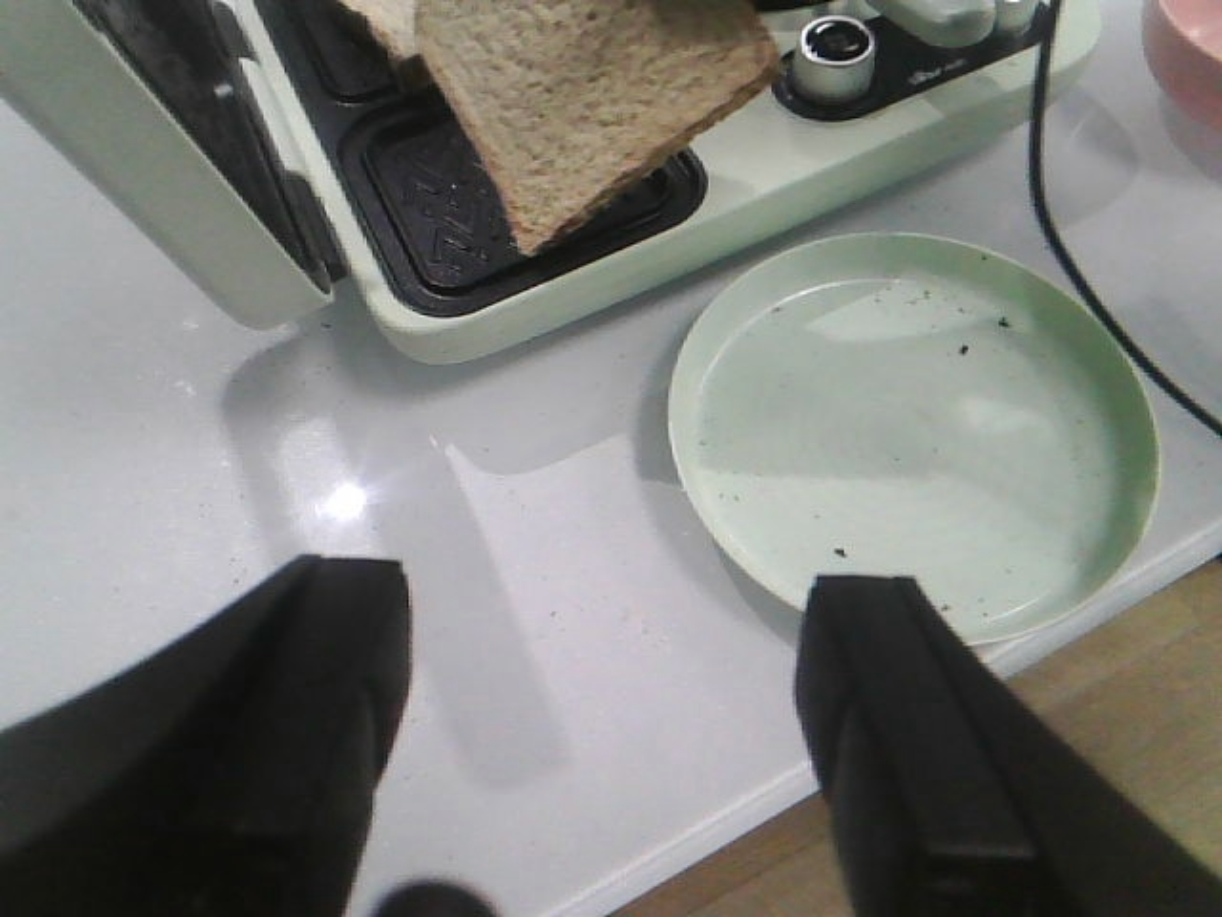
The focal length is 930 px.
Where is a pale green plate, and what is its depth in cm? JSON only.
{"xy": [917, 423], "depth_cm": 38.1}
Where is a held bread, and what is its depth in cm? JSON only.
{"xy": [575, 98], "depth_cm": 32.0}
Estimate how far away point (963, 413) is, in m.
0.38
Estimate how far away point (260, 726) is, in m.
0.08
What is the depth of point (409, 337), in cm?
35.6
